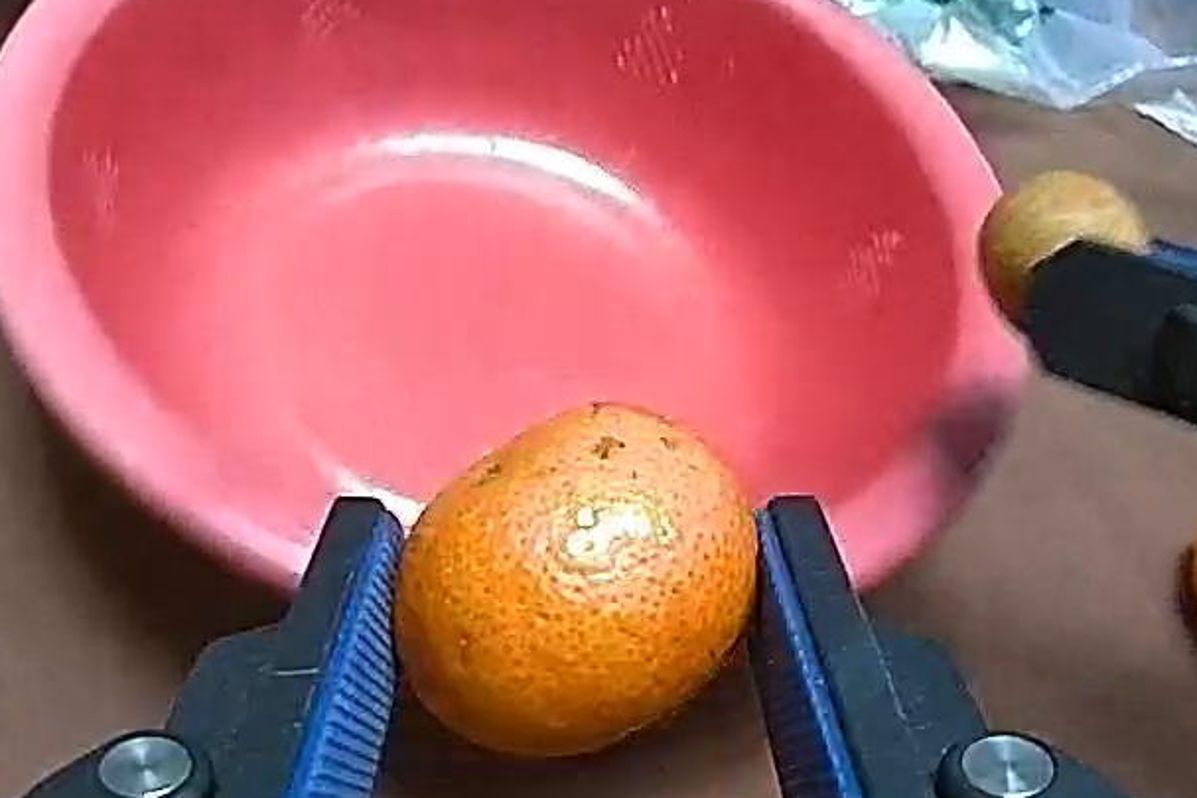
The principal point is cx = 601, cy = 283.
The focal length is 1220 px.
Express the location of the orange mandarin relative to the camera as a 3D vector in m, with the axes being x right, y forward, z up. 0.000, 0.107, -0.032
